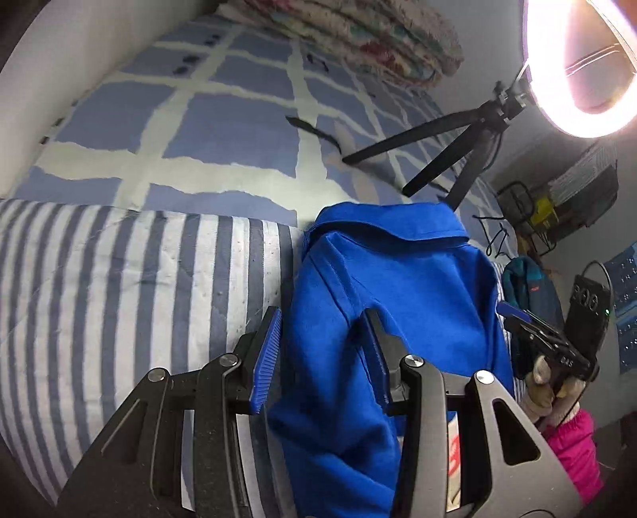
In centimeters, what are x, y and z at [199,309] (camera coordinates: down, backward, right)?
(3.0, -12.0, -6.4)

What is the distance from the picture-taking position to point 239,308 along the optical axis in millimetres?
132

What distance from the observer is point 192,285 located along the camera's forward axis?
0.123 meters

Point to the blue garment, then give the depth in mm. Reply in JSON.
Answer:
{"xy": [382, 279], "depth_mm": 150}

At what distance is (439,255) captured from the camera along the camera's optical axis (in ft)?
0.619

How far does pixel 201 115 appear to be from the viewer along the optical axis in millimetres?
191

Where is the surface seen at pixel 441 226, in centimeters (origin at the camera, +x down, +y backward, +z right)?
(-2.3, -18.5, 10.4)

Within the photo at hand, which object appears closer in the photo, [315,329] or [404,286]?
[315,329]

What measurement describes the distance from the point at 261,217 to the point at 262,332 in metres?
0.096

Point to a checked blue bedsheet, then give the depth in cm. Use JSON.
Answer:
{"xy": [223, 120], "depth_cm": 20.0}

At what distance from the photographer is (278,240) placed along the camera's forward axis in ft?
0.537

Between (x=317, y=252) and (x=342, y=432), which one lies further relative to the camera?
(x=317, y=252)

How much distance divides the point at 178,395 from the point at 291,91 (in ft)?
1.174

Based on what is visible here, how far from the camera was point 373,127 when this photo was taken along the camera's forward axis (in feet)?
1.161

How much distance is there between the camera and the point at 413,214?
184 millimetres

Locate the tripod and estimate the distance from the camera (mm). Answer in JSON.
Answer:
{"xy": [446, 155], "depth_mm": 234}

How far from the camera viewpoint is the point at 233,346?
4.75 inches

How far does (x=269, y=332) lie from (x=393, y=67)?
83.0 cm

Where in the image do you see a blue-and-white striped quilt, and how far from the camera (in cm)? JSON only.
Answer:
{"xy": [120, 287], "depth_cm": 10.0}

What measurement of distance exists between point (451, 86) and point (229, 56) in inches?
56.97

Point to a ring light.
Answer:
(581, 68)

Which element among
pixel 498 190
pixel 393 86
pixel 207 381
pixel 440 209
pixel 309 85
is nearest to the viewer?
pixel 207 381
